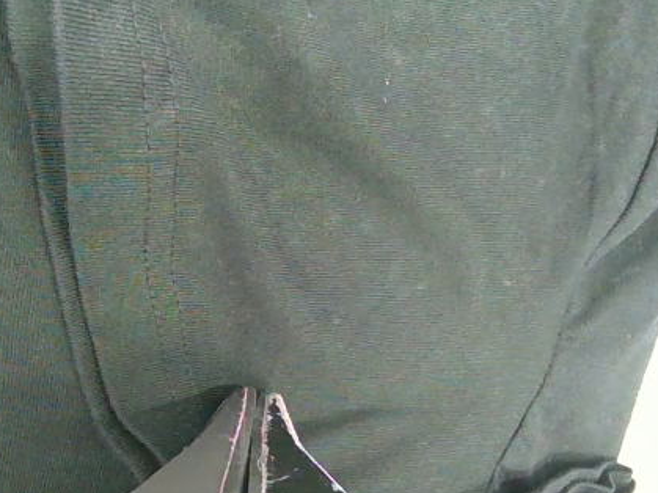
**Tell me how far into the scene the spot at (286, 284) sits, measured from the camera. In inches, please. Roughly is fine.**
6

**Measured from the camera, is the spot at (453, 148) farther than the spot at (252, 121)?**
yes

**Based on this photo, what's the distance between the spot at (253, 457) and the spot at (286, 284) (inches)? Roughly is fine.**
2

